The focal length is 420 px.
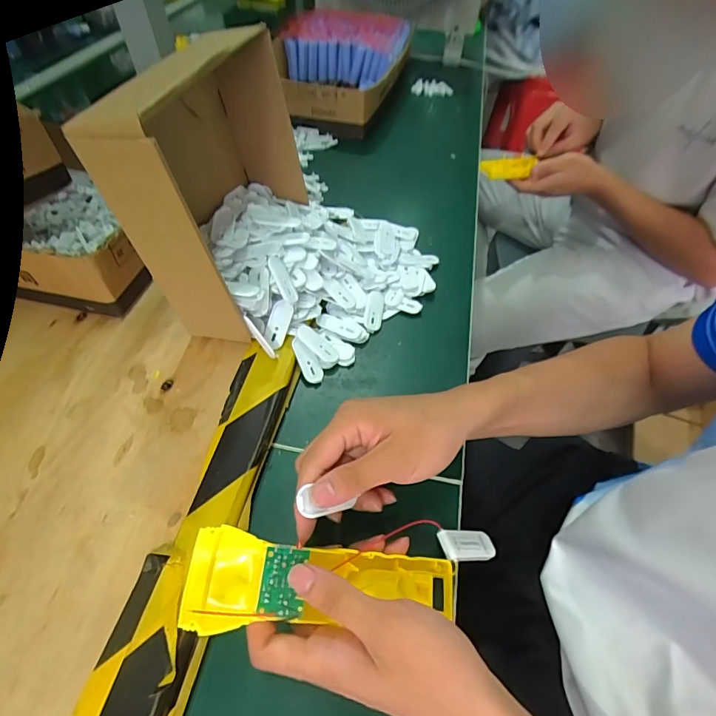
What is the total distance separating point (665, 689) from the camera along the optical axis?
0.274m

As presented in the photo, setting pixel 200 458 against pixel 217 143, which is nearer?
pixel 200 458

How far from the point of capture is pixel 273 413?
36.0 cm

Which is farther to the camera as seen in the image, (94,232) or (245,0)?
(245,0)

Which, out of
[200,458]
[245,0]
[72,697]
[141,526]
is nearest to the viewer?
[72,697]

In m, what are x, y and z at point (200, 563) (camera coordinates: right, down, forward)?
(-0.088, 0.116, 0.237)

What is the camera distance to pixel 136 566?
28.5 cm

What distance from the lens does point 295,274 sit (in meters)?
0.413

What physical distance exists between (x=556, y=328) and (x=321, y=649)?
0.659 metres

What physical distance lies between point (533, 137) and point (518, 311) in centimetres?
30.1

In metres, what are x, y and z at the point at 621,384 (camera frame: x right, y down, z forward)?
(0.231, 0.024, 0.369)

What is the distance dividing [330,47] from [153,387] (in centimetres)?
71.8

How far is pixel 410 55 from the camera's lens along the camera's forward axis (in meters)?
0.936

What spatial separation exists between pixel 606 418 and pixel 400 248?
0.949ft

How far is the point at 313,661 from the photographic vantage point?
0.724 feet

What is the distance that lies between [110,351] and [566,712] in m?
0.483

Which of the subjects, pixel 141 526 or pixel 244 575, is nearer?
pixel 244 575

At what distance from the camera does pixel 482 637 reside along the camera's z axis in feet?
1.237

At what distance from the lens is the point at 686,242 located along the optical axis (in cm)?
64.7

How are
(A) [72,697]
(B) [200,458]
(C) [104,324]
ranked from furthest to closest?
(C) [104,324] → (B) [200,458] → (A) [72,697]

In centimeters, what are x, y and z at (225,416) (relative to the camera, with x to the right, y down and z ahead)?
(-11.3, 4.9, 35.8)

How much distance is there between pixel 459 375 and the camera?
0.410 metres

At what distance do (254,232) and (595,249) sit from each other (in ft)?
2.049
